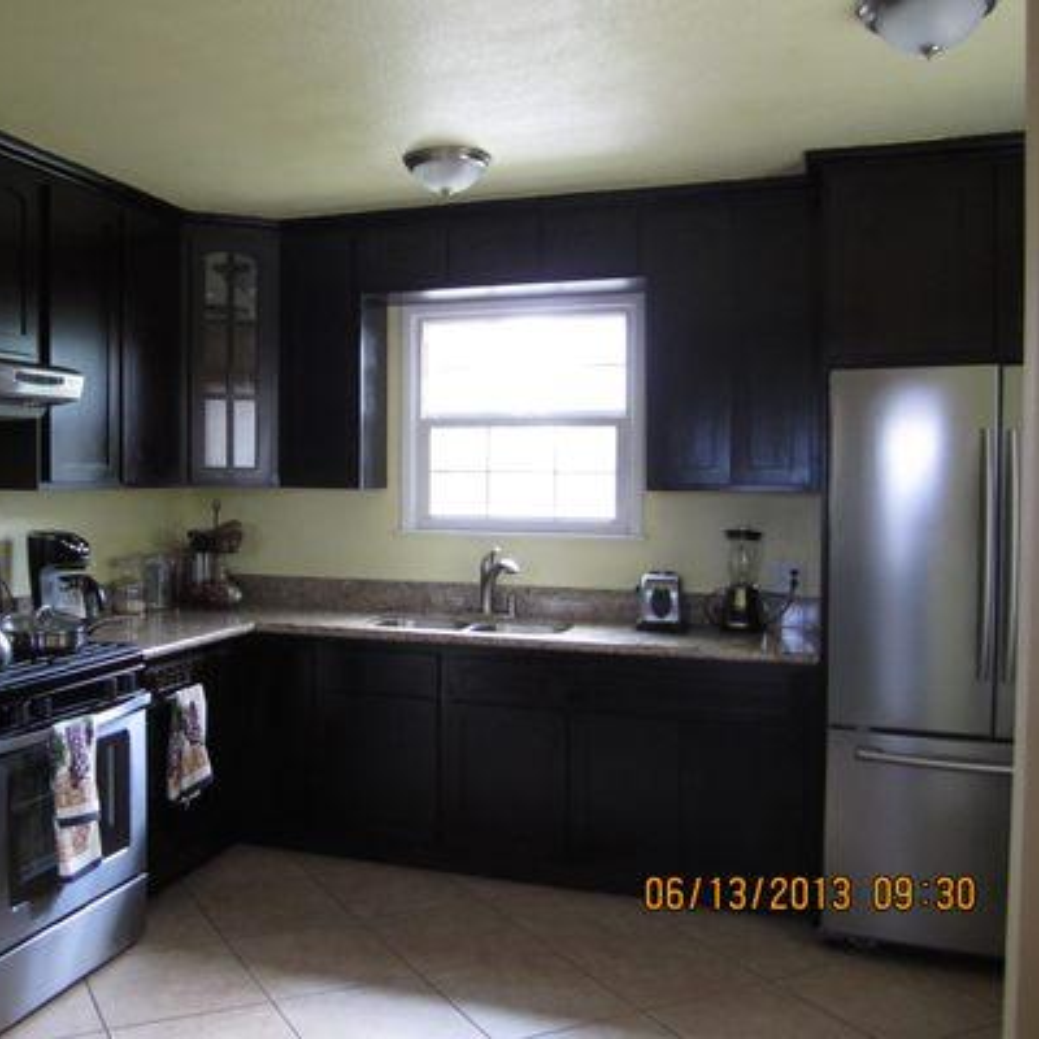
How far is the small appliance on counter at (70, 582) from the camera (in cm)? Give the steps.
Edges: (65, 530), (65, 610)
Actual size: about 27.4 cm
Size in pixels = 610 - 530 = 80 px
Focal length: about 1080 px
Distance from the camera = focal length * actual size / size in pixels = 1080 * 27.4 / 80 = 369.9 cm
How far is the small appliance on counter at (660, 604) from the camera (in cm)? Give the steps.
Edges: (661, 570), (661, 631)
Actual size: about 21.7 cm
Size in pixels = 631 - 570 = 61 px
Distance from the camera = focal length * actual size / size in pixels = 1080 * 21.7 / 61 = 384.2 cm
